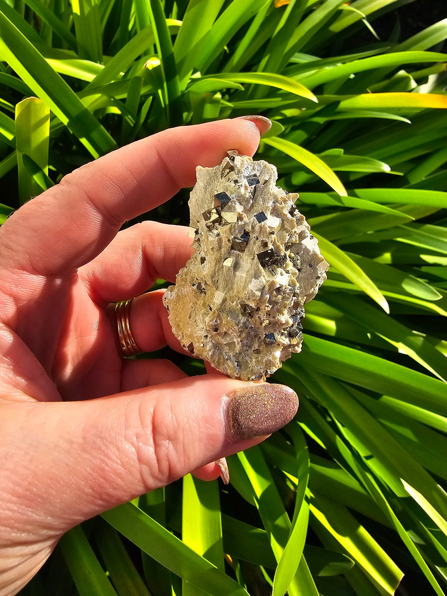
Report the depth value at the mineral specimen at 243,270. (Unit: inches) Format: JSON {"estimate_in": 4.7}
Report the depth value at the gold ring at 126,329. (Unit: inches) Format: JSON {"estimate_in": 6.6}
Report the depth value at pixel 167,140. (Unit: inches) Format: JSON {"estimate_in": 5.5}
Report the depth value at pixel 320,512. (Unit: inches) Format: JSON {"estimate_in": 6.2}
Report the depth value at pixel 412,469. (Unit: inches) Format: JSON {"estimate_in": 5.7}
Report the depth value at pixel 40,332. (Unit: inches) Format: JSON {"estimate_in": 5.5}
